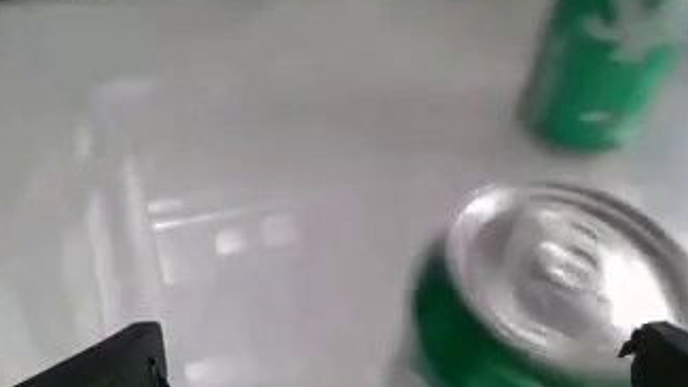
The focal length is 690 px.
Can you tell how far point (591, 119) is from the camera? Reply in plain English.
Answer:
Measured from the camera, point (591, 119) is 0.350m away.
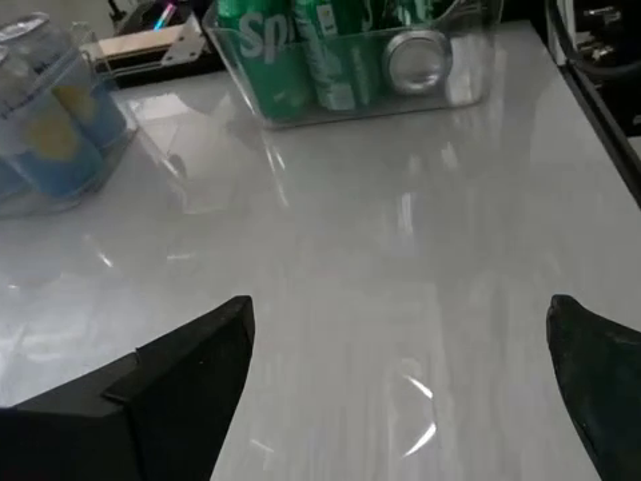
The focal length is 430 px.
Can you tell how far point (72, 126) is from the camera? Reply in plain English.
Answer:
Measured from the camera, point (72, 126) is 0.414m away.
